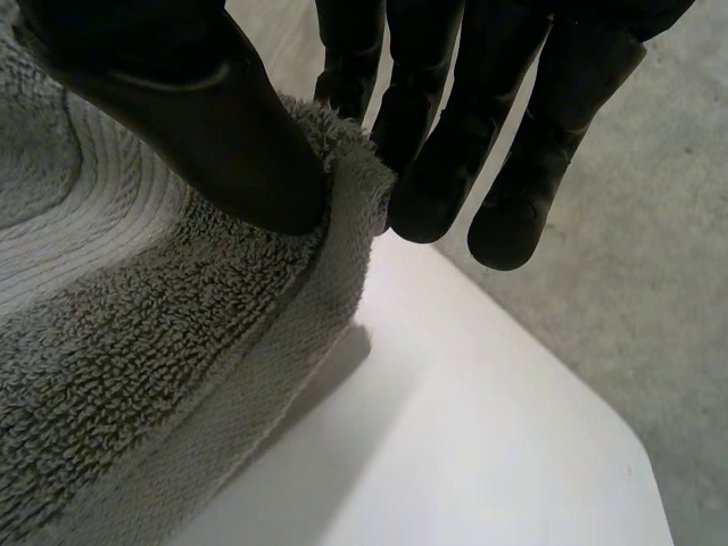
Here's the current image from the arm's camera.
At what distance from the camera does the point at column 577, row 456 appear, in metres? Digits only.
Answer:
0.366
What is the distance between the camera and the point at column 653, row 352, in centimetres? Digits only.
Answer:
48.6
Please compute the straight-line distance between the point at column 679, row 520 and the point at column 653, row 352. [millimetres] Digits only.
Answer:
203
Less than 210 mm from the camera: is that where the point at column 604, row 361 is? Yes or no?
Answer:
No
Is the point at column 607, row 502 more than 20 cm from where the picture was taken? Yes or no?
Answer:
Yes
